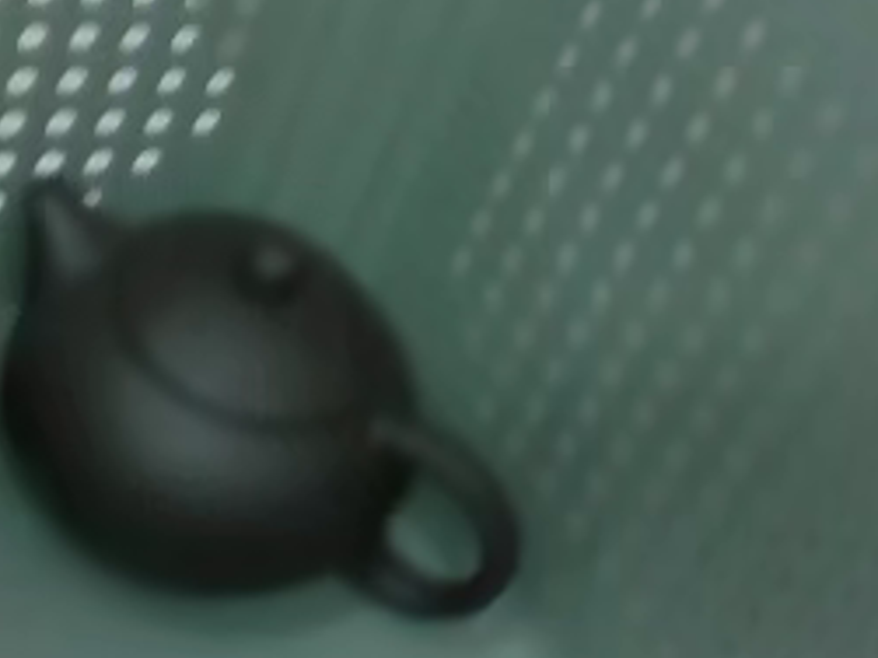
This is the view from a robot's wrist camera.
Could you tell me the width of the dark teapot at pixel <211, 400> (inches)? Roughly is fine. 4
